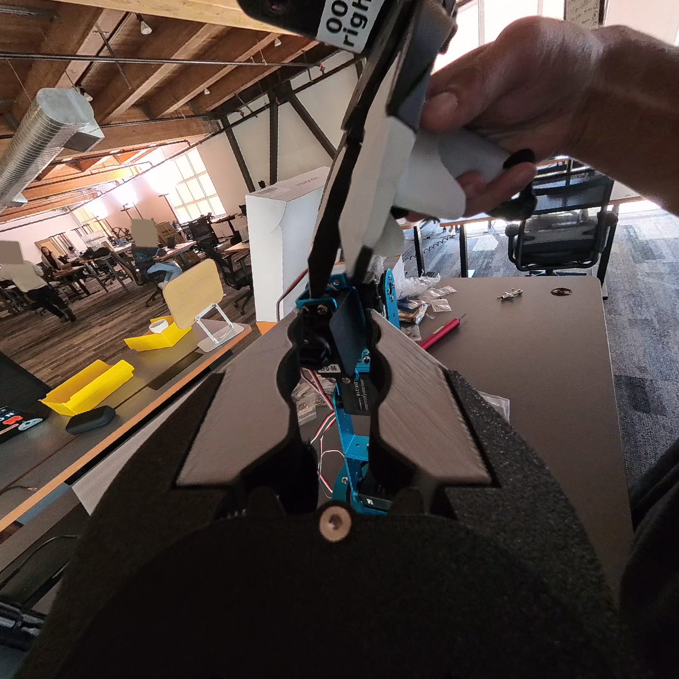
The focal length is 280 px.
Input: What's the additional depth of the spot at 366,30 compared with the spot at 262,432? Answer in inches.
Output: 3.6
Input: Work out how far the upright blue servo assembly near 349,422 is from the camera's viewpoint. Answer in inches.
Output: 10.0
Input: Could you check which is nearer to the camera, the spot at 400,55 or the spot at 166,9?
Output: spot at 400,55
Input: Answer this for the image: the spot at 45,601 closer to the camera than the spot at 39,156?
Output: Yes
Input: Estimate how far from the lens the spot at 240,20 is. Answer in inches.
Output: 112.1
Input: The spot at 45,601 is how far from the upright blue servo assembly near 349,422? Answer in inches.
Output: 18.6
